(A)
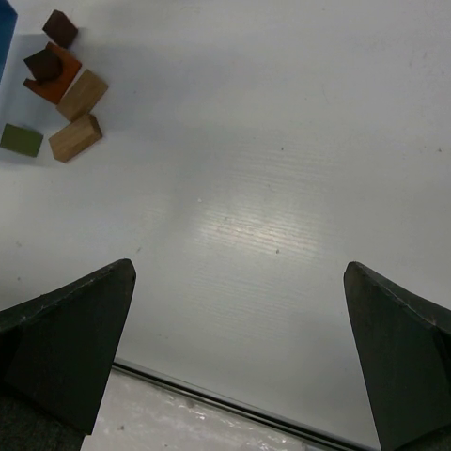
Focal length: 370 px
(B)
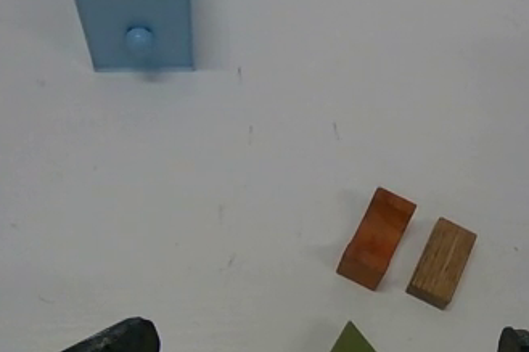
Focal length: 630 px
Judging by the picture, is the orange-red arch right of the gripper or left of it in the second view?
right
